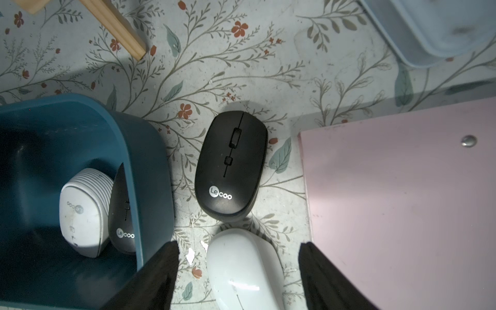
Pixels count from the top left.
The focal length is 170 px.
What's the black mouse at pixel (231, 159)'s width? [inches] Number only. 2.2
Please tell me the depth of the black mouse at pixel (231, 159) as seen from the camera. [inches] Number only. 5.8
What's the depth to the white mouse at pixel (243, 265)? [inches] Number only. 6.0
